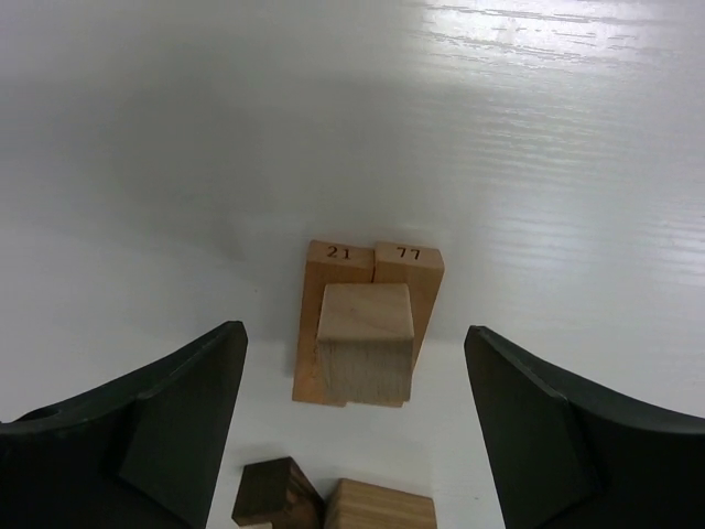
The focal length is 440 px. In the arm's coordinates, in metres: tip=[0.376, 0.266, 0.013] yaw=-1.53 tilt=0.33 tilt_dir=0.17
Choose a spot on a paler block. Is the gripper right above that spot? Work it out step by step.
Paler block: at (365, 314)
Going straight down, the gripper lands at: (352, 332)
Gap right in the image ≈ 0.004 m
Gap up in the image ≈ 0.011 m
Image right, in the arm's axes = (cos(yaw), sin(yaw)) = (cos(-1.53), sin(-1.53)) = (0.041, -0.999)
Image up, in the arm's axes = (-sin(yaw), cos(yaw)) = (0.999, 0.041)
Move = gap right × image right + gap up × image up = 0.004 × (0.041, -0.999) + 0.011 × (0.999, 0.041) = (0.011, -0.004) m
Target = tip + move = (0.376, 0.266) + (0.011, -0.004) = (0.387, 0.262) m
Distance to move = √(0.011² + (-0.004)²) = 0.012 m
Lined up (within 0.02 m)? 0.012 < 0.02, so yes
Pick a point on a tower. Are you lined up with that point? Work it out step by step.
Tower: at (366, 369)
Going straight down, the gripper lands at: (352, 332)
Gap right in the image ≈ 0.005 m
Gap up in the image ≈ -0.003 m
Image right, in the arm's axes = (cos(yaw), sin(yaw)) = (cos(-1.53), sin(-1.53)) = (0.041, -0.999)
Image up, in the arm's axes = (-sin(yaw), cos(yaw)) = (0.999, 0.041)
Move = gap right × image right + gap up × image up = 0.005 × (0.041, -0.999) + (-0.003) × (0.999, 0.041) = (-0.003, -0.005) m
Target = tip + move = (0.376, 0.266) + (-0.003, -0.005) = (0.373, 0.261) m
Distance to move = √((-0.003)² + (-0.005)²) = 0.006 m
Lined up (within 0.02 m)? 0.006 < 0.02, so yes
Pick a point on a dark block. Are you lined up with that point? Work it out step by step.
Dark block: at (275, 493)
Going straight down, the gripper lands at: (352, 332)
Gap right in the image ≈ -0.041 m
Gap up in the image ≈ -0.115 m
Image right, in the arm's axes = (cos(yaw), sin(yaw)) = (cos(-1.53), sin(-1.53)) = (0.041, -0.999)
Image up, in the arm's axes = (-sin(yaw), cos(yaw)) = (0.999, 0.041)
Move = gap right × image right + gap up × image up = -0.041 × (0.041, -0.999) + (-0.115) × (0.999, 0.041) = (-0.117, 0.036) m
Target = tip + move = (0.376, 0.266) + (-0.117, 0.036) = (0.259, 0.302) m
Distance to move = √((-0.117)² + 0.036²) = 0.122 m
Lined up (within 0.02 m)? 0.122 ≥ 0.02, so no
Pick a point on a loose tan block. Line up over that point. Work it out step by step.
Loose tan block: at (380, 509)
Going straight down, the gripper lands at: (352, 332)
Gap right in the image ≈ 0.012 m
Gap up in the image ≈ -0.140 m
Image right, in the arm's axes = (cos(yaw), sin(yaw)) = (cos(-1.53), sin(-1.53)) = (0.041, -0.999)
Image up, in the arm's axes = (-sin(yaw), cos(yaw)) = (0.999, 0.041)
Move = gap right × image right + gap up × image up = 0.012 × (0.041, -0.999) + (-0.140) × (0.999, 0.041) = (-0.139, -0.018) m
Target = tip + move = (0.376, 0.266) + (-0.139, -0.018) = (0.237, 0.248) m
Distance to move = √((-0.139)² + (-0.018)²) = 0.140 m
Lined up before the move (within 0.02 m)? 0.140 ≥ 0.02, so no
